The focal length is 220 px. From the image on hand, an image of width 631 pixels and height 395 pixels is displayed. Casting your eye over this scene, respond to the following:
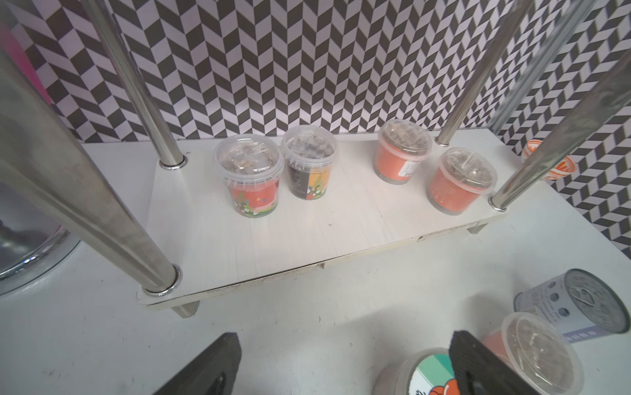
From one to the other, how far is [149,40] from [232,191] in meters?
0.284

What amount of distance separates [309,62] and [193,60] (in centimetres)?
19.3

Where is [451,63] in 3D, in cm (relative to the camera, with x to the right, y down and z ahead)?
(27.1, -32.4, 51.4)

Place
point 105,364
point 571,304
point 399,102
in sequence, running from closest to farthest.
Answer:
point 105,364 < point 571,304 < point 399,102

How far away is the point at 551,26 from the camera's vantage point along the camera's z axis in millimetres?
531

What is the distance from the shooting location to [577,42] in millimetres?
530

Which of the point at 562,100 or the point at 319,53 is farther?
the point at 562,100

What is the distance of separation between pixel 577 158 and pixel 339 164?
25.52 inches

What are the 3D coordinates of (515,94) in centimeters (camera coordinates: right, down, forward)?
(52.5, -32.3, 64.6)

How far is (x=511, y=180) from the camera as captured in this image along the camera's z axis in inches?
13.24

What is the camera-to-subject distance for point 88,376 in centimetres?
20.9

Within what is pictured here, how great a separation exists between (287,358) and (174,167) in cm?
26.2

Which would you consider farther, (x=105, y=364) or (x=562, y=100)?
(x=562, y=100)

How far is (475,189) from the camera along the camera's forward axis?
28.5 cm

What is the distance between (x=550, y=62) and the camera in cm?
57.5

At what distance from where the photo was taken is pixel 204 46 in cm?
35.0

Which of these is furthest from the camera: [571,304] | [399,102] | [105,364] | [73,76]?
[399,102]

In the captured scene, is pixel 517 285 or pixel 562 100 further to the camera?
pixel 562 100

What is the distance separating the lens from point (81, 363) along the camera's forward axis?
0.213 m

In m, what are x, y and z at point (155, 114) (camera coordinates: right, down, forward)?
(-0.202, -0.103, 0.248)

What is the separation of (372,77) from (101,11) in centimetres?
41.6

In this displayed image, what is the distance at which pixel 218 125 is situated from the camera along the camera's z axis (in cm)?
44.2

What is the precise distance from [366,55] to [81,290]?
54.5cm
